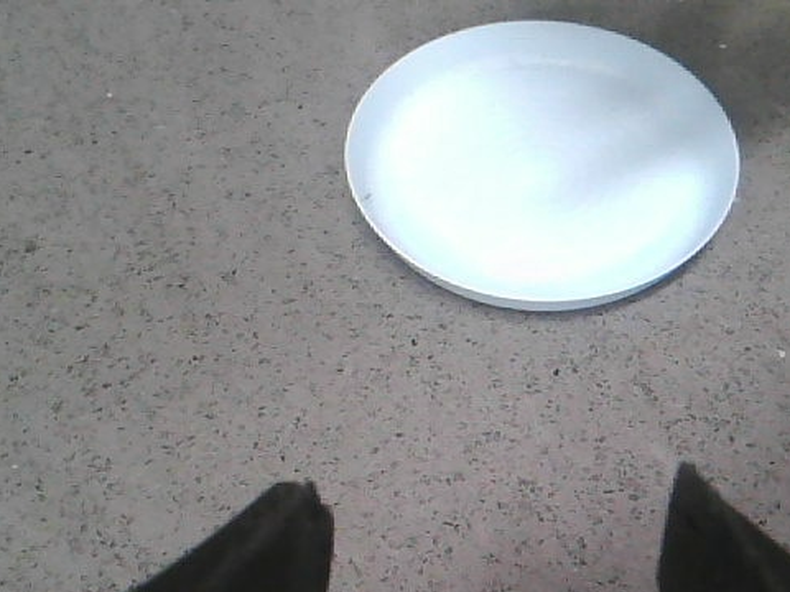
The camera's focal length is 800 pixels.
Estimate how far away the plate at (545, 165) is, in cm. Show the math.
True span ≈ 18.1 cm
Edge pixels: (346, 166), (738, 166)
Span in pixels = 738 - 346 = 392 px
Distance = focal length · true span / span in pixels = 800 · 18.1 / 392 = 36.9 cm
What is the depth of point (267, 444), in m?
0.316
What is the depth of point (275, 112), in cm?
41.7
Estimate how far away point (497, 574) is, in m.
0.290
